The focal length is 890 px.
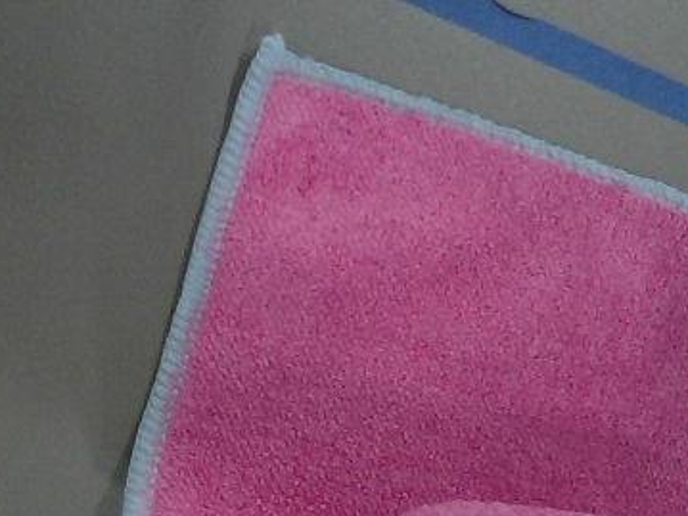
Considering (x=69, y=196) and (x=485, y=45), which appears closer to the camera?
(x=69, y=196)

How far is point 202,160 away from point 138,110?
0.018 m

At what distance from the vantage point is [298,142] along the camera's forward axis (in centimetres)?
21.8

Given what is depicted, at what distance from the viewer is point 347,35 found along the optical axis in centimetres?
22.4

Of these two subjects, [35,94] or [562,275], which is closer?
[35,94]

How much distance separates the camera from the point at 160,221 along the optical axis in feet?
0.698

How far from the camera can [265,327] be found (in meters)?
0.217

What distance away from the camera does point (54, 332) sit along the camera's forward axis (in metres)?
0.207

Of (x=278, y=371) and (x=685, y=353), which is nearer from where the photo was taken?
(x=278, y=371)

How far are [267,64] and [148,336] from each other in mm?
71

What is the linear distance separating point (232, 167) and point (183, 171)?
0.039ft

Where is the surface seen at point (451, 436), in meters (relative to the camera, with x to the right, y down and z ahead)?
(0.028, 0.047, 0.230)

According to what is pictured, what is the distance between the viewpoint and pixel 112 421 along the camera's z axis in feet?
0.692

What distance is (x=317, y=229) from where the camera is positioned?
21.9cm

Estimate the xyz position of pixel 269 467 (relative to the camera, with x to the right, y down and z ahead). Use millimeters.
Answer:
(-19, 52, 218)

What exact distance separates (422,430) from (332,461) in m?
0.025

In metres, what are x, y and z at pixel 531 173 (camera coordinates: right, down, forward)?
(0.049, -0.022, 0.235)

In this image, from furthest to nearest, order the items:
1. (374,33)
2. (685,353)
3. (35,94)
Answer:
(685,353) → (374,33) → (35,94)

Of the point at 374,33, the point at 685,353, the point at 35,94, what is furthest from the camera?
the point at 685,353

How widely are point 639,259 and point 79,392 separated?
0.151 m

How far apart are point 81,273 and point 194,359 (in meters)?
0.033

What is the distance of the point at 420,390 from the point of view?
22.8cm

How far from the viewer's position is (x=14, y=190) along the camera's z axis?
0.670 ft
